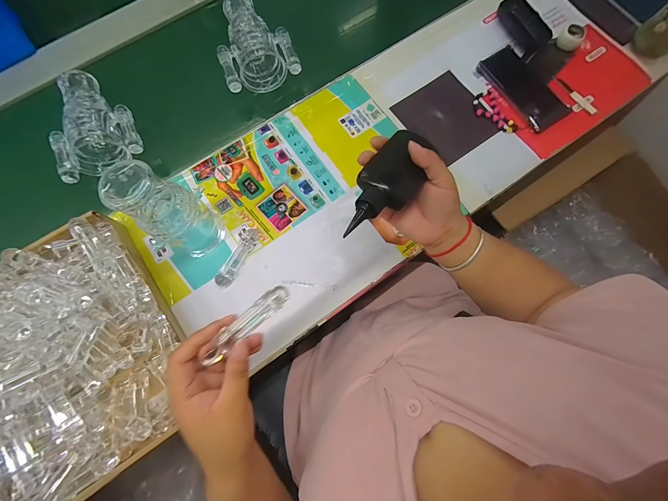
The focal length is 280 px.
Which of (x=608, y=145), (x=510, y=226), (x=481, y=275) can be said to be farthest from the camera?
(x=510, y=226)

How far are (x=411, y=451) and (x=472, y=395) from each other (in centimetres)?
6.8

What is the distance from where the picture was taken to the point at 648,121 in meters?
0.661

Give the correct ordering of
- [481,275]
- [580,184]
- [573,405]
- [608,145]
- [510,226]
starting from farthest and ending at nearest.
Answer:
[510,226] → [580,184] → [608,145] → [481,275] → [573,405]

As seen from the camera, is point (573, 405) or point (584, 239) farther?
point (584, 239)

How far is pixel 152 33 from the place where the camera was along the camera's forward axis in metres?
0.561

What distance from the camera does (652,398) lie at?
17.9 centimetres

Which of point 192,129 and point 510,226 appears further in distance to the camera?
point 510,226

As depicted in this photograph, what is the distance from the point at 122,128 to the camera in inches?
18.11

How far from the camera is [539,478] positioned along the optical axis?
0.082 m

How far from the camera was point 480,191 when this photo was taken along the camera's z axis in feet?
1.551

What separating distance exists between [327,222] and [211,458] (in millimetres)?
322

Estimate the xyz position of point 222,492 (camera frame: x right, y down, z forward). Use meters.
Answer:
(-0.099, 0.215, 0.253)

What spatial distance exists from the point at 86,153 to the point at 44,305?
0.807ft

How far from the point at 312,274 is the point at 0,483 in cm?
42.3

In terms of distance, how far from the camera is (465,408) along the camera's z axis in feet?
0.756

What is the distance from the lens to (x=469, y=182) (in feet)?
1.604

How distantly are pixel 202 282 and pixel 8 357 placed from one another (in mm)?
240

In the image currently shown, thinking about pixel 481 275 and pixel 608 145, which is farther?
pixel 608 145

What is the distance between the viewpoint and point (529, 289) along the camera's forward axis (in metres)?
0.332

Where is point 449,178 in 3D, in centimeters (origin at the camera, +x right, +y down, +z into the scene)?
(12.0, -7.5, 29.5)

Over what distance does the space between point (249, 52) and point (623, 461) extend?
63.8 centimetres

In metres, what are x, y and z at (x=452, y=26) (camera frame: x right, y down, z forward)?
(0.225, -0.425, 0.539)
